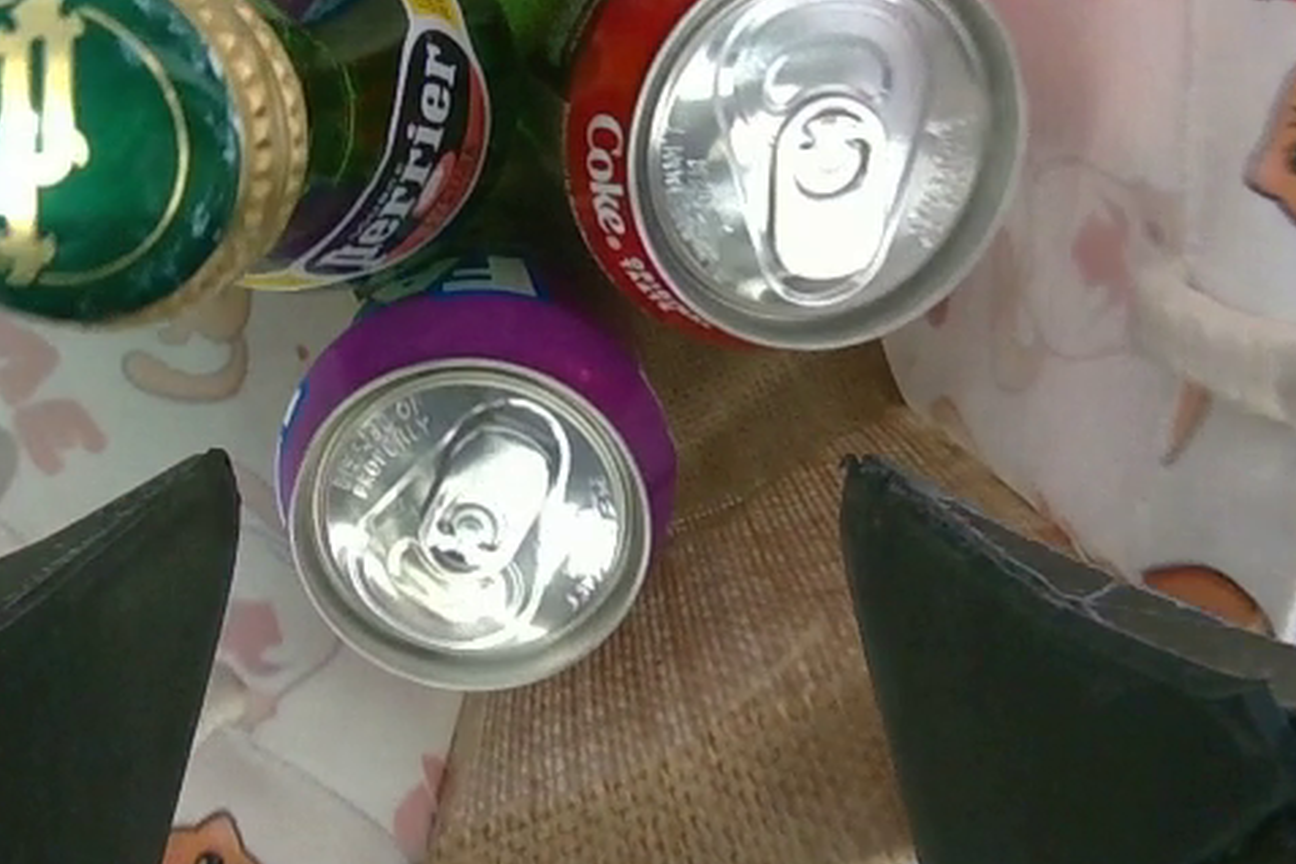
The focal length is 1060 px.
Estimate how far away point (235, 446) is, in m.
0.21
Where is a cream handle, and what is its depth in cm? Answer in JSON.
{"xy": [1215, 349], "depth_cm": 12.3}
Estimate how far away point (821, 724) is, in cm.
15.2
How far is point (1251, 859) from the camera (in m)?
0.06
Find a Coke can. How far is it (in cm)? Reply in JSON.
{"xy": [835, 153], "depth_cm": 13.8}
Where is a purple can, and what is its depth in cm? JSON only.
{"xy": [471, 525], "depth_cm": 15.3}
